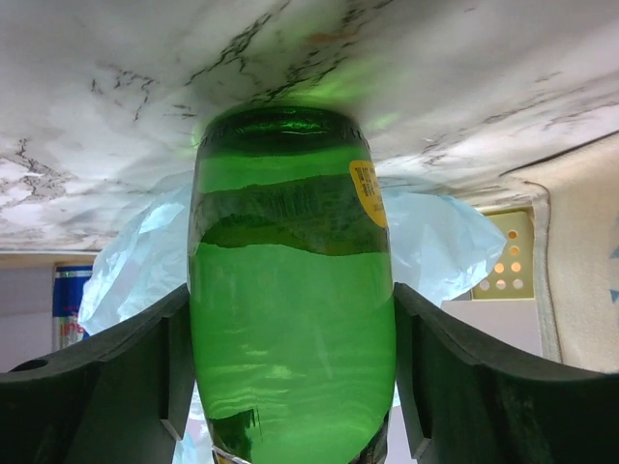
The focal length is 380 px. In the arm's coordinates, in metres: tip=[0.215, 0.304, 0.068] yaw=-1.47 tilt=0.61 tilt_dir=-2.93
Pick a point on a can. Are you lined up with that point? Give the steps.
Can: pixel (70, 275)
Spot straight below the gripper: (284, 150)
Offset right in the picture ≈ -0.296 m
Offset up in the picture ≈ -0.321 m
Picture right, in the arm's axes = (cos(yaw), sin(yaw)) = (cos(-1.47), sin(-1.47)) = (0.101, -0.995)
Picture up, in the arm's axes = (-sin(yaw), cos(yaw)) = (0.995, 0.101)
Move = offset right × picture right + offset up × picture up = -0.296 × (0.101, -0.995) + (-0.321) × (0.995, 0.101) = (-0.349, 0.262) m
Target = tip + move = (0.215, 0.304) + (-0.349, 0.262) = (-0.134, 0.566) m
Length of the move = √((-0.349)² + 0.262²) = 0.436 m
Lined up (within 0.02 m)? 0.436 ≥ 0.02, so no
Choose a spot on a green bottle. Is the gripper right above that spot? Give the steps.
Green bottle: pixel (291, 285)
Spot straight below the gripper: (284, 150)
Offset right in the picture ≈ 0.002 m
Offset up in the picture ≈ 0.047 m (as if seen from straight overhead; perspective puts the point's pixel below the landing spot)
Picture right, in the arm's axes = (cos(yaw), sin(yaw)) = (cos(-1.47), sin(-1.47)) = (0.101, -0.995)
Picture up, in the arm's axes = (-sin(yaw), cos(yaw)) = (0.995, 0.101)
Move = offset right × picture right + offset up × picture up = 0.002 × (0.101, -0.995) + 0.047 × (0.995, 0.101) = (0.047, 0.003) m
Target = tip + move = (0.215, 0.304) + (0.047, 0.003) = (0.262, 0.307) m
Length of the move = √(0.047² + 0.003²) = 0.047 m
Lined up (within 0.02 m)? 0.047 ≥ 0.02, so no
